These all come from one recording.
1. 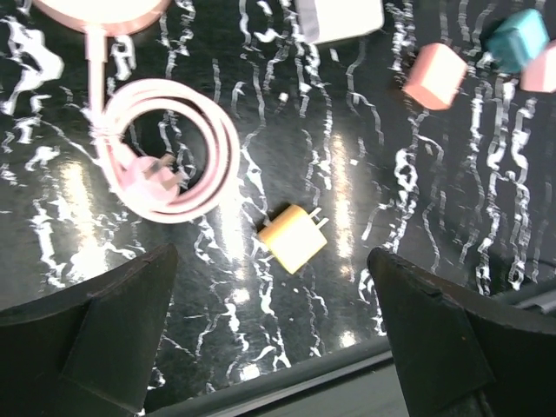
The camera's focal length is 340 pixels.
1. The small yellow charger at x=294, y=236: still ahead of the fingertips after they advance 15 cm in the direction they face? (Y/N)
N
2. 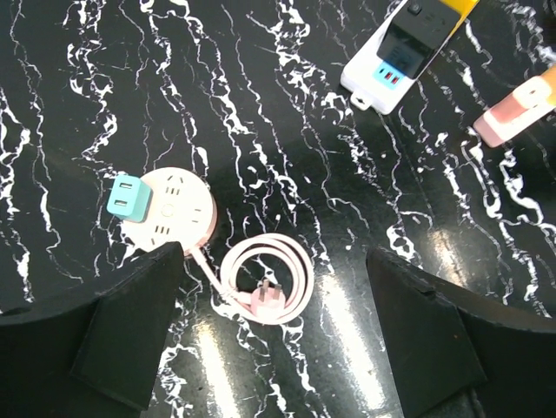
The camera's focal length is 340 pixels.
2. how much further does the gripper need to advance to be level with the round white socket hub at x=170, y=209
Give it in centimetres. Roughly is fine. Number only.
16
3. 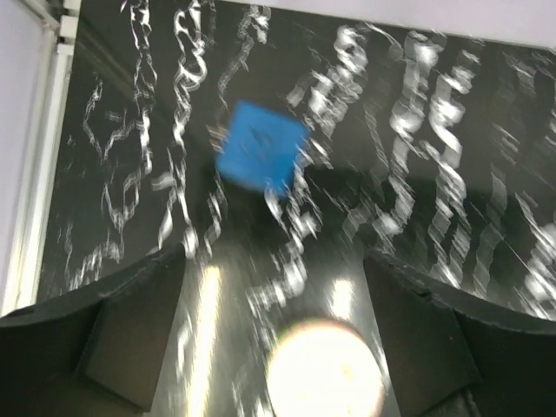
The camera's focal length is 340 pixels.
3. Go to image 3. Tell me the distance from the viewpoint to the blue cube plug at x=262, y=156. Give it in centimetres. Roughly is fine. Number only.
26
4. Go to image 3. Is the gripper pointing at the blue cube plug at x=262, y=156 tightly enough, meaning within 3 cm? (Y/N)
N
